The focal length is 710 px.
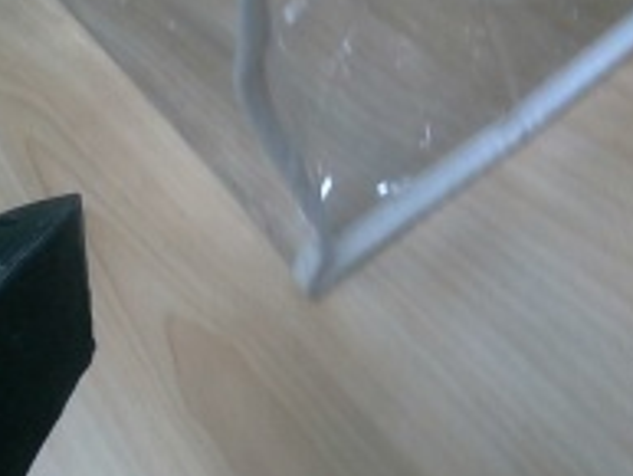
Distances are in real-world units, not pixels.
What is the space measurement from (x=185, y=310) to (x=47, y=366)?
0.511 feet

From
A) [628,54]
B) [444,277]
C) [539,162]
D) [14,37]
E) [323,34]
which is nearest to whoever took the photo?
[444,277]

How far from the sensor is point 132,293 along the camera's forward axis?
24.4 centimetres

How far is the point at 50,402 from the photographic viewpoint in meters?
0.085

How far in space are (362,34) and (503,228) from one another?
0.111 metres

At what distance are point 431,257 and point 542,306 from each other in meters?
0.038

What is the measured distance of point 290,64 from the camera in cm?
29.7

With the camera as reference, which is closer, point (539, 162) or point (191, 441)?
point (191, 441)

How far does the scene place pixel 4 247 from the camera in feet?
0.263

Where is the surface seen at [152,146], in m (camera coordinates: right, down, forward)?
(-0.065, -0.037, 0.280)

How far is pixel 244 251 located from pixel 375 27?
12.0cm

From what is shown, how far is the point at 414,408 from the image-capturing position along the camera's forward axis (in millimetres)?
213

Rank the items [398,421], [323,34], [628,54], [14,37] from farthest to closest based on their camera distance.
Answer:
[14,37], [323,34], [628,54], [398,421]

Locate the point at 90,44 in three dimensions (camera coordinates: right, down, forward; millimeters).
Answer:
(-103, -88, 318)

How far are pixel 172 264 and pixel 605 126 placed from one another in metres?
0.164

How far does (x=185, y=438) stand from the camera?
0.215 metres

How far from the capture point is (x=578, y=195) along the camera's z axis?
0.810ft

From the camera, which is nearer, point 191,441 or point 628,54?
point 191,441

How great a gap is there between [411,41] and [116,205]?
13.8 cm

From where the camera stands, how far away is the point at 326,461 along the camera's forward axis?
0.207m

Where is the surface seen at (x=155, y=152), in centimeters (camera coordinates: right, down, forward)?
(-6.3, -3.4, 27.8)

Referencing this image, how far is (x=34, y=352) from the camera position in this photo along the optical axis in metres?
0.080
